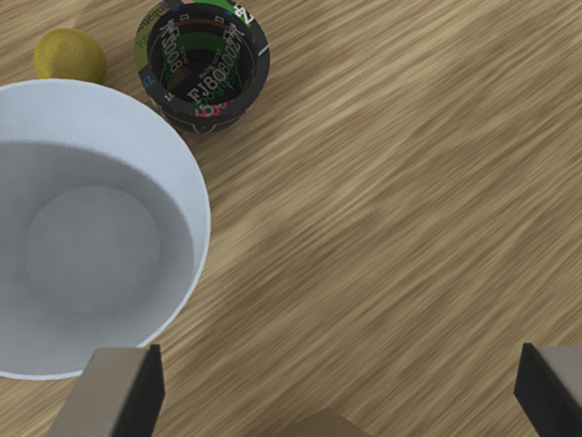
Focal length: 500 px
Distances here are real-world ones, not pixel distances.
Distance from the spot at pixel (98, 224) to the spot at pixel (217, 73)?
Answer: 86 mm
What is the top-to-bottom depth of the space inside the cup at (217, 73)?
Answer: 37 mm
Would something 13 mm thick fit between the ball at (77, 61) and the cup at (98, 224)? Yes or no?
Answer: yes
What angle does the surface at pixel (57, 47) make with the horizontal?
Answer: 9 deg
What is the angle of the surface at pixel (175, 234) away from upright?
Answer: 18 deg
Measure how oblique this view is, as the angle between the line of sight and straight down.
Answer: 16 deg
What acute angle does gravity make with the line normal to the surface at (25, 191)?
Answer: 71 deg
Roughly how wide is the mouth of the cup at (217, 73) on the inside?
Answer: 42 mm
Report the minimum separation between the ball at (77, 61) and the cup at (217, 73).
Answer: 16 mm
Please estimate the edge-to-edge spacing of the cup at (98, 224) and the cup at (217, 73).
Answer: 16 mm
